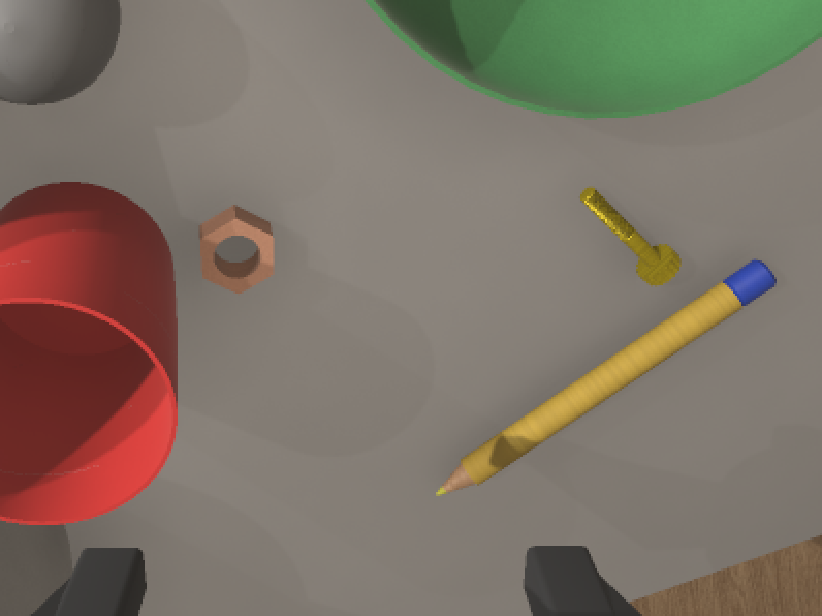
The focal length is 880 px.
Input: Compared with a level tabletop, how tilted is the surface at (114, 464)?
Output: 89 degrees
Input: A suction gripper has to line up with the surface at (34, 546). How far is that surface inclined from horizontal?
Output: 82 degrees
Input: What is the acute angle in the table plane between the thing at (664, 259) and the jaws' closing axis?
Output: 43 degrees
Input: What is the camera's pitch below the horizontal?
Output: 59 degrees
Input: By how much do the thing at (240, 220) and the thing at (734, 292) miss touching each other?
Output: 4 in
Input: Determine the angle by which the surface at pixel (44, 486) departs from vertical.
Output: 0 degrees
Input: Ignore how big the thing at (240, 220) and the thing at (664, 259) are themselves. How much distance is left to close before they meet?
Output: 3 in
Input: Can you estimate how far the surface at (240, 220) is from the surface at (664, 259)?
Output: 5 in
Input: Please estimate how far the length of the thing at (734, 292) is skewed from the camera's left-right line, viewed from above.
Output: 35 degrees
